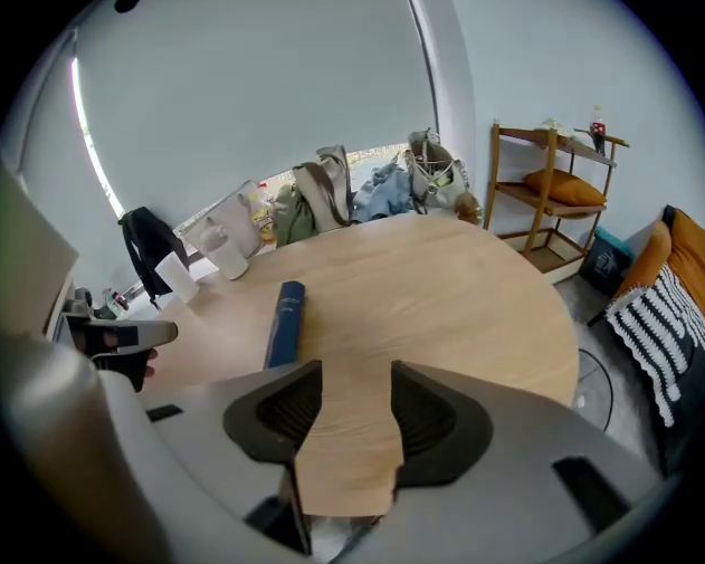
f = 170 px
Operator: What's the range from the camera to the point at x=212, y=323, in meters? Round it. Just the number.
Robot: 0.28
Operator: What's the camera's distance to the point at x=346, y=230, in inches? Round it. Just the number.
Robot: 17
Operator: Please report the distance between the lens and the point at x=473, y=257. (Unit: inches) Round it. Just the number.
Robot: 10
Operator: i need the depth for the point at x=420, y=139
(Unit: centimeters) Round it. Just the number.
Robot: 49
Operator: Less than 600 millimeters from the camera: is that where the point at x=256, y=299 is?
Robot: yes
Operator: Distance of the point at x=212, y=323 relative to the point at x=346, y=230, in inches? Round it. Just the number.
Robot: 15
